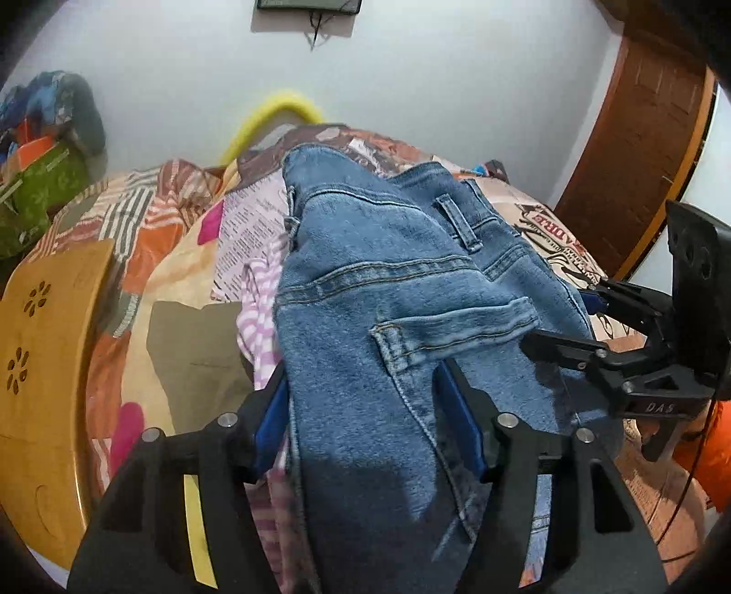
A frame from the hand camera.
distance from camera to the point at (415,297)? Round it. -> Approximately 12cm.
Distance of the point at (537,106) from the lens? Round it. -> Approximately 125cm.
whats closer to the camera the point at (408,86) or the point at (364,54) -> The point at (364,54).
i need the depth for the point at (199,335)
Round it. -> Approximately 18cm.
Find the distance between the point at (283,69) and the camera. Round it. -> Approximately 84cm.
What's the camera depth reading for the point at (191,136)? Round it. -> Approximately 89cm.
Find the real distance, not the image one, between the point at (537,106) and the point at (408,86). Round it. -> Approximately 96cm.
